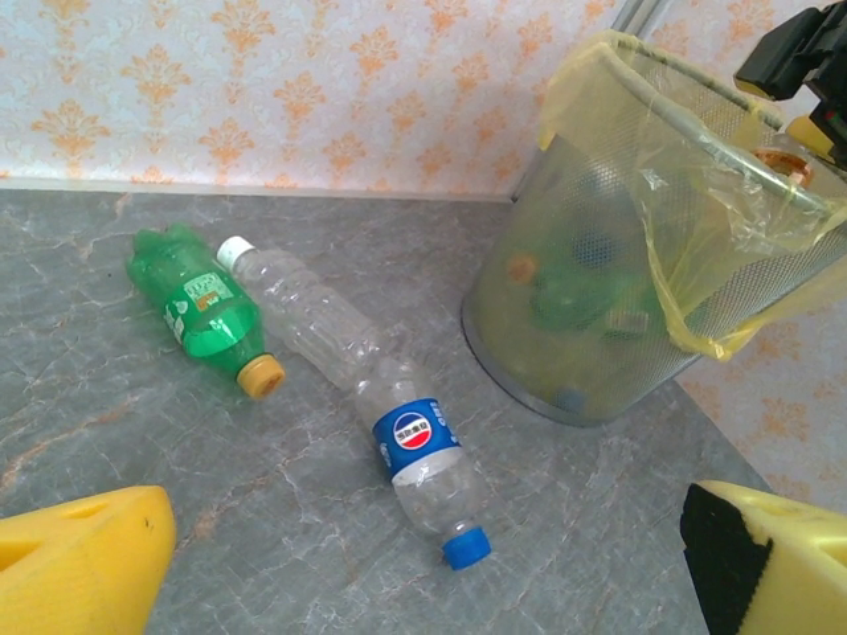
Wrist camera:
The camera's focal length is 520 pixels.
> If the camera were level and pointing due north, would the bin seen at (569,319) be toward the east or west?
east
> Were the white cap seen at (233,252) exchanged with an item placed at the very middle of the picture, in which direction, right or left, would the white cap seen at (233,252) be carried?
right
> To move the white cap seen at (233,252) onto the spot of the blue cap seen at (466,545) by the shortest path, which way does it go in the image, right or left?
right
